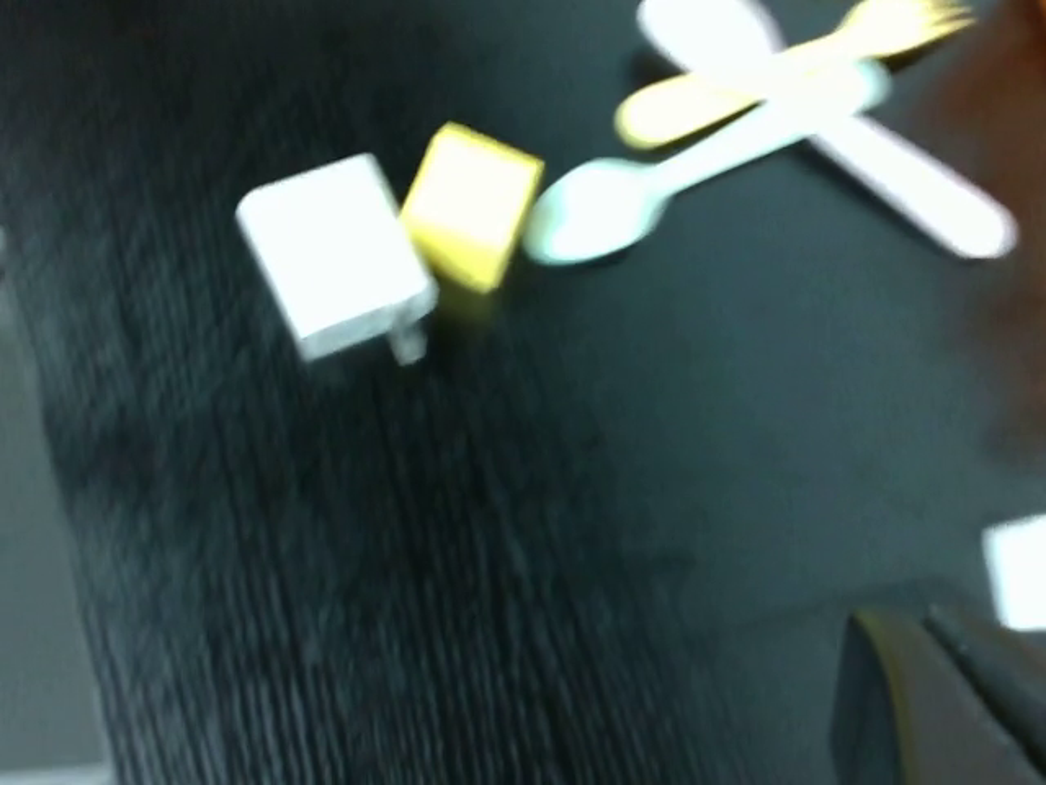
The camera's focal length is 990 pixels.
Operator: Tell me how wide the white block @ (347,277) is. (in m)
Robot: About 0.05 m, judging by the image.
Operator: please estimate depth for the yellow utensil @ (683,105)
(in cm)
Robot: I'd estimate 39 cm.
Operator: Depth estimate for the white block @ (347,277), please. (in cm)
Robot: About 33 cm.
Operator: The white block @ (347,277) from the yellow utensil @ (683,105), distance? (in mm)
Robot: roughly 159 mm
